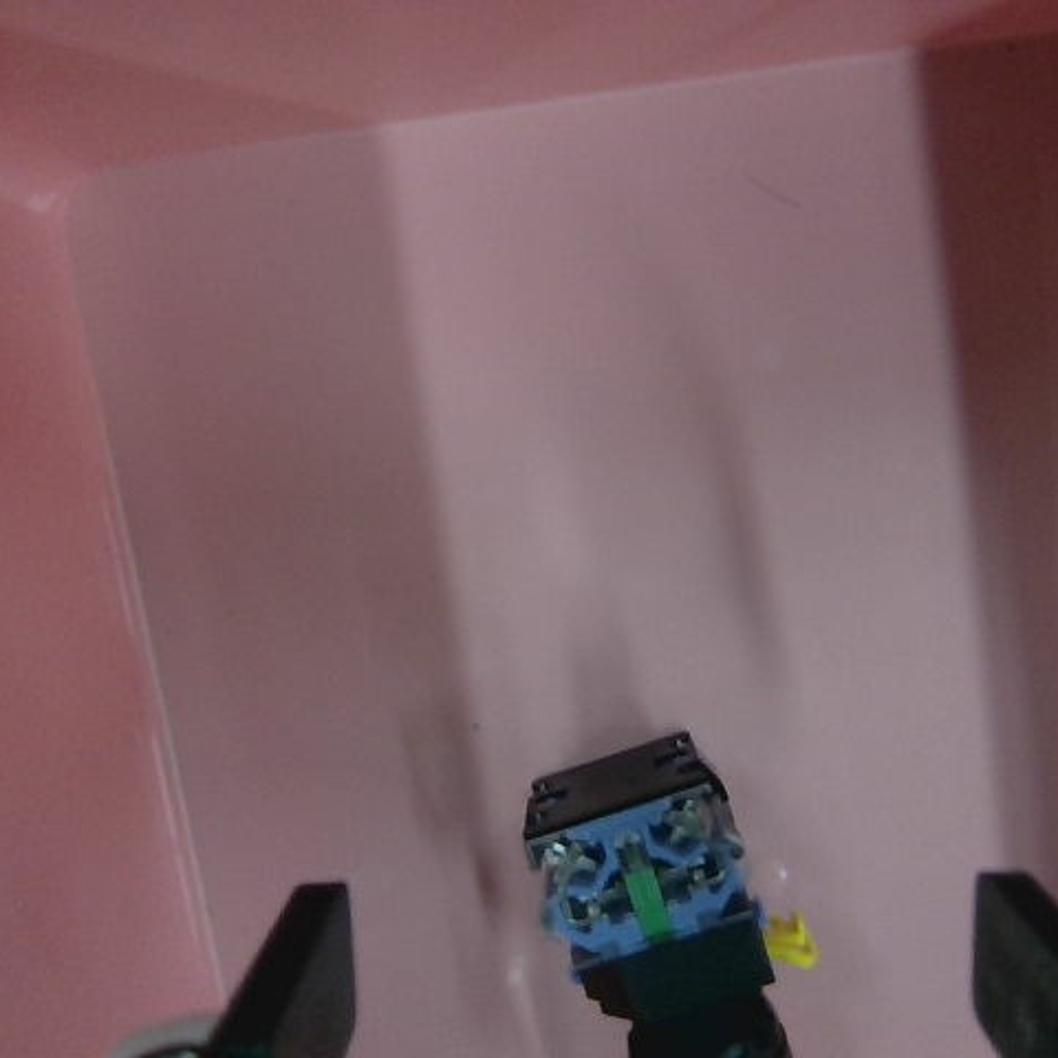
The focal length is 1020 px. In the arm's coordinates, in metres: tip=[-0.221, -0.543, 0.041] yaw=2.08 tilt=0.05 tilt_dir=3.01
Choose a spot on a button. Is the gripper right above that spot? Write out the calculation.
Button: pixel (642, 882)
Going straight down, the gripper lands at: (648, 866)
Offset right in the picture ≈ -0.001 m
Offset up in the picture ≈ -0.003 m
Picture right, in the arm's axes = (cos(yaw), sin(yaw)) = (cos(2.08), sin(2.08)) = (-0.487, 0.873)
Picture up, in the arm's axes = (-sin(yaw), cos(yaw)) = (-0.873, -0.487)
Move = offset right × picture right + offset up × picture up = -0.001 × (-0.487, 0.873) + (-0.003) × (-0.873, -0.487) = (0.003, 0.001) m
Goal = tip + move = (-0.221, -0.543) + (0.003, 0.001) = (-0.218, -0.542) m
Distance to move = √(0.003² + 0.001²) = 0.003 m
Lined up (within 0.02 m)? 0.003 < 0.02, so yes
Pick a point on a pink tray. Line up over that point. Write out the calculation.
Pink tray: pixel (1, 554)
Going straight down, the gripper lands at: (648, 866)
Offset right in the picture ≈ -0.100 m
Offset up in the picture ≈ 0.057 m
Picture right, in the arm's axes = (cos(yaw), sin(yaw)) = (cos(2.08), sin(2.08)) = (-0.487, 0.873)
Picture up, in the arm's axes = (-sin(yaw), cos(yaw)) = (-0.873, -0.487)
Move = offset right × picture right + offset up × picture up = -0.100 × (-0.487, 0.873) + 0.057 × (-0.873, -0.487) = (-0.001, -0.115) m
Goal = tip + move = (-0.221, -0.543) + (-0.001, -0.115) = (-0.222, -0.658) m
Distance to move = √((-0.001)² + (-0.115)²) = 0.115 m
Already lined up (within 0.02 m)? 0.115 ≥ 0.02, so no
